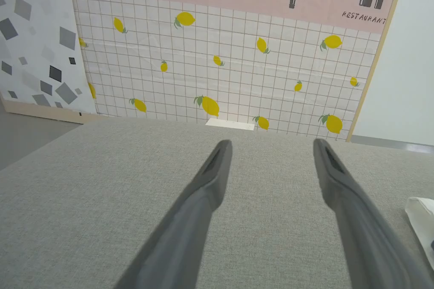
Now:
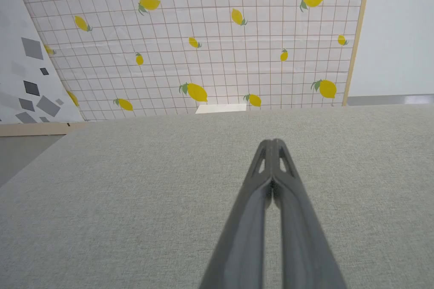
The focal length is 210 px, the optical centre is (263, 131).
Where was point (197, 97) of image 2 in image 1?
[209, 110]
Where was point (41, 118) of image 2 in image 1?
[55, 103]
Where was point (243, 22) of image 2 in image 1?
[266, 51]
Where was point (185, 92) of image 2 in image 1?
[199, 103]
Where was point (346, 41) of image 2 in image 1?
[357, 83]
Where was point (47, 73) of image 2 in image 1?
[74, 63]
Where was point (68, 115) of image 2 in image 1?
[83, 105]
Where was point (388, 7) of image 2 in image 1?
[400, 59]
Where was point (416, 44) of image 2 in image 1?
[423, 96]
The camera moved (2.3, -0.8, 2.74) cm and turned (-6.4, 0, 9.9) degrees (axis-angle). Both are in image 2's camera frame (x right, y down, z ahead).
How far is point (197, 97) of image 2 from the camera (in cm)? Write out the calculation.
In image 1: (209, 110)
Lens distortion: small
With the camera's turn undone = (209, 110) rotated by (6.4, 0, -9.9) degrees = (203, 96)
Shift in x = 203 - 197 = 6 px, too small to triangulate
Depth by eye ≈ 96.4 cm
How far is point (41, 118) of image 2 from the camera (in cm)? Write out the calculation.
In image 1: (55, 103)
Lens distortion: too large to triangulate
Depth by eye ≈ 99.2 cm
